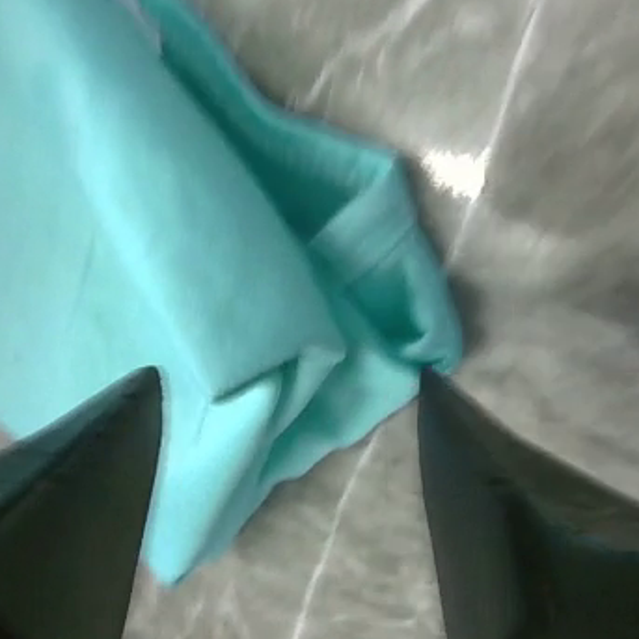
fingertip distance (the cloth located at (56, 166)): 112 mm
